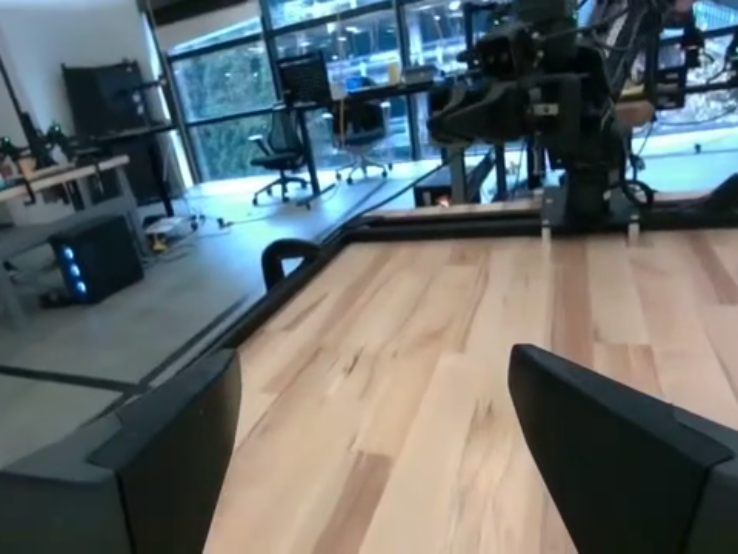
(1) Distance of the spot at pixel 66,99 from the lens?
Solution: 14 feet
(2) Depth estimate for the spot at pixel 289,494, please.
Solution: 1 foot
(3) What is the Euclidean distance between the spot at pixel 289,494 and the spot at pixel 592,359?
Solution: 1 foot
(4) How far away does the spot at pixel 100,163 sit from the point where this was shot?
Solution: 10 feet
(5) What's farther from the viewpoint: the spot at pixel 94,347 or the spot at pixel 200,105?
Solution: The spot at pixel 200,105
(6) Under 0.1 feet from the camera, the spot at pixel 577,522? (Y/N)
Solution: N
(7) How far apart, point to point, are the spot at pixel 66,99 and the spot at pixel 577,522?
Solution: 17 feet
